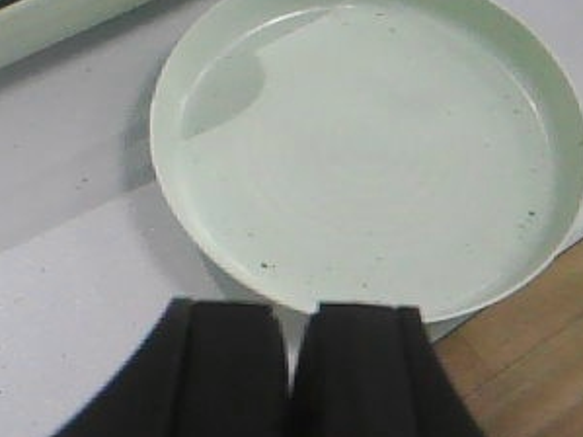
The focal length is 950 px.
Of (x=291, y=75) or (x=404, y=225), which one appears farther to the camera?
(x=291, y=75)

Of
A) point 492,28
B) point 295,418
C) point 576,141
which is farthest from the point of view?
point 492,28

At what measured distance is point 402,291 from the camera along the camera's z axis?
37.9 cm

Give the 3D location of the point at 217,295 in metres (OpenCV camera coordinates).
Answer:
(-0.029, 0.030, 0.381)

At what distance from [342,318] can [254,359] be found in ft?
0.040

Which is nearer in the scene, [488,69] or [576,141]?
[576,141]

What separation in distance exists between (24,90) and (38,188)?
5.2 centimetres

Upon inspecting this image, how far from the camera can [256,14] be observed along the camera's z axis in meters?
0.438

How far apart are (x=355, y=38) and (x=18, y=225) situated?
174mm

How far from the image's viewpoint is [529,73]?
16.85 inches

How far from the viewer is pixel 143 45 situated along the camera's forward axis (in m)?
0.439

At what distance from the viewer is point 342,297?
0.378m

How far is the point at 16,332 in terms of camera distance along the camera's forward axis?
0.369 m

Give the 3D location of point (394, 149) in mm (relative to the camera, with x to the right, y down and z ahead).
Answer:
(45, -30, 413)

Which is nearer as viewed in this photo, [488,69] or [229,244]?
[229,244]

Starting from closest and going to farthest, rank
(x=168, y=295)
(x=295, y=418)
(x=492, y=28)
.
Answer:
(x=295, y=418) < (x=168, y=295) < (x=492, y=28)

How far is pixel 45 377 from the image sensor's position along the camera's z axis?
361mm

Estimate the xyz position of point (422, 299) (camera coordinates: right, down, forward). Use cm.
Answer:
(5.1, 3.2, 37.8)

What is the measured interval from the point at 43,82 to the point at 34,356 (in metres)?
0.128

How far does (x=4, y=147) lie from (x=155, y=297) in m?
0.097

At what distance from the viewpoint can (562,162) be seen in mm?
406

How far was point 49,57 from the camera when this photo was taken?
0.432 metres

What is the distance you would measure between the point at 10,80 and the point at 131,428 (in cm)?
36.4
